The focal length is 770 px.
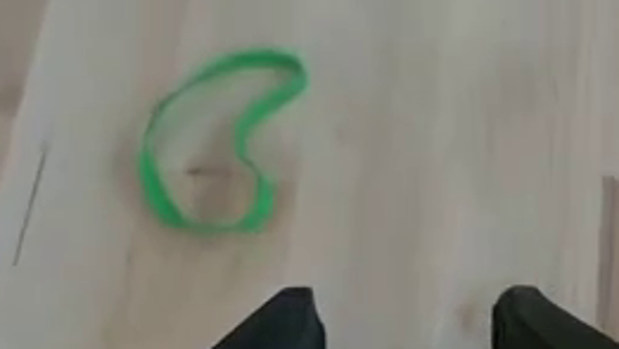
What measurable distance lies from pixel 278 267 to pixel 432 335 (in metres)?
0.047

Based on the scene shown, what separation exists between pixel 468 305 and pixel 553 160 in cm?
4.9

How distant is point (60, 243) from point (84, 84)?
0.050 metres

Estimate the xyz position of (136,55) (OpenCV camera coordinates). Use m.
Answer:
(-0.053, -0.037, 0.244)

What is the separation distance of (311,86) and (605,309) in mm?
106

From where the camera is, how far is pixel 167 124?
0.236 metres

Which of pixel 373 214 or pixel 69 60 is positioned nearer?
pixel 373 214

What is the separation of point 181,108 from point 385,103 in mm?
62

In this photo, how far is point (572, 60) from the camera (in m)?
0.230

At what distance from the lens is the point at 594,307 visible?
0.208 metres

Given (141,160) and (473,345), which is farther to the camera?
(141,160)

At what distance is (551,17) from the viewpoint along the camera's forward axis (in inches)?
9.24

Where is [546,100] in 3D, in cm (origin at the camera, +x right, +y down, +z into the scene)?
(7.1, -2.2, 22.7)

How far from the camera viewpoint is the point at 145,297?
0.723ft

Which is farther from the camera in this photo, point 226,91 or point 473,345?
point 226,91

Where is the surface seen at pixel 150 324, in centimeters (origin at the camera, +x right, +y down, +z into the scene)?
(-4.4, 4.2, 21.8)

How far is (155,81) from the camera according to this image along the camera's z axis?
0.241m

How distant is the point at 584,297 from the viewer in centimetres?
20.9

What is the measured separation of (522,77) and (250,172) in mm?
86

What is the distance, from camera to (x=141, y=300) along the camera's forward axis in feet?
0.724

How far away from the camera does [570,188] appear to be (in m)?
0.218
